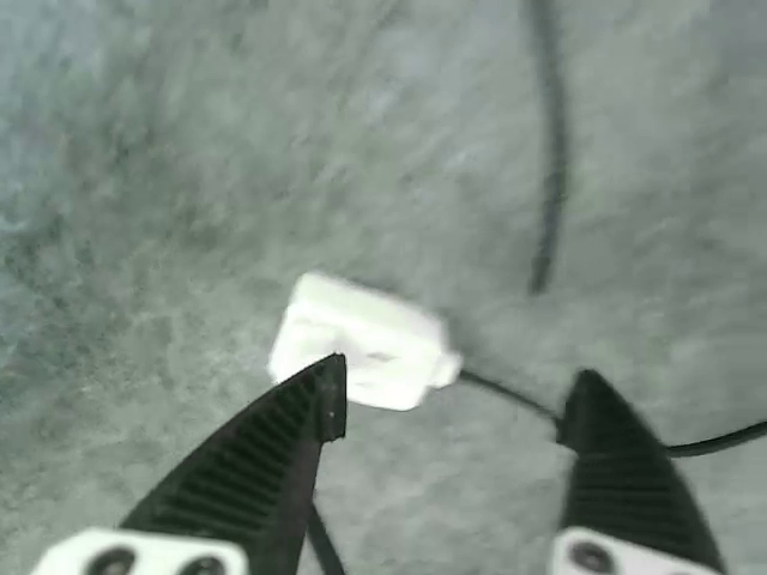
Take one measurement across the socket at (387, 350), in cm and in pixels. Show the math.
Real size ≈ 6.2 cm
Edges: (280, 323), (461, 369)
Size in pixels = √((461 - 280)² + (369 - 323)²) = 187 px
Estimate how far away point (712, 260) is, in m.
0.169
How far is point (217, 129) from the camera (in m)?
0.150
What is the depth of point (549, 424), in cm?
19.7
